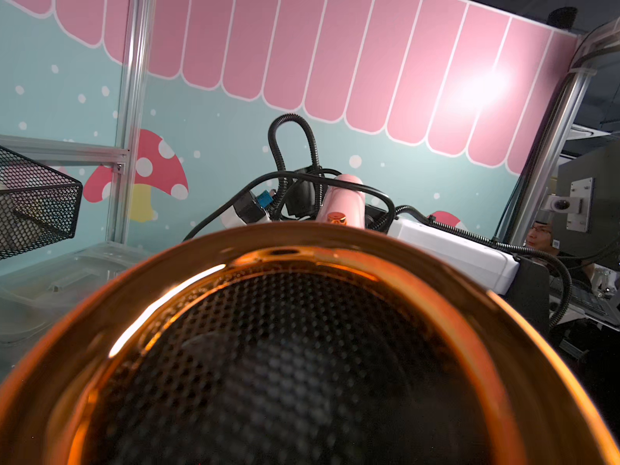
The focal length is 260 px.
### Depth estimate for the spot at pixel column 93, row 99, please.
About 20.5 in.

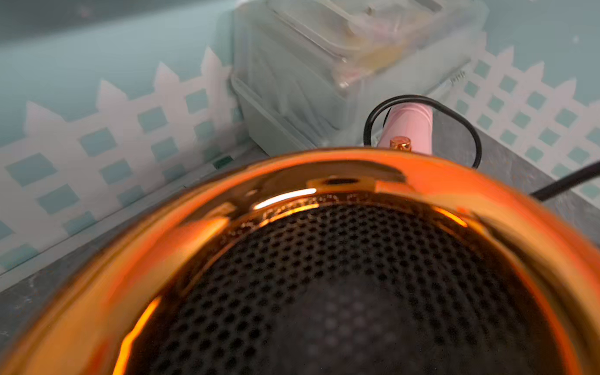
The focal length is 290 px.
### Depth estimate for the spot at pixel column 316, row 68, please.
About 11.8 in.

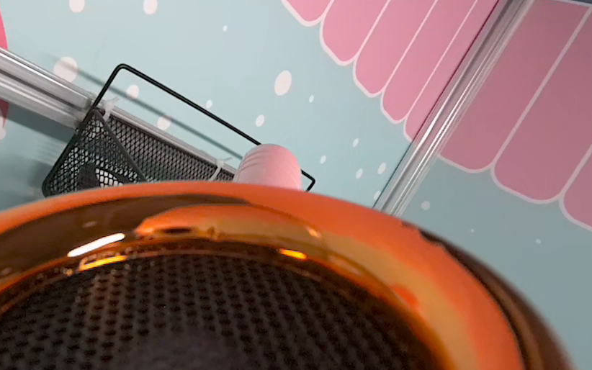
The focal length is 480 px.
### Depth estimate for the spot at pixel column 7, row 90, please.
About 12.4 in.

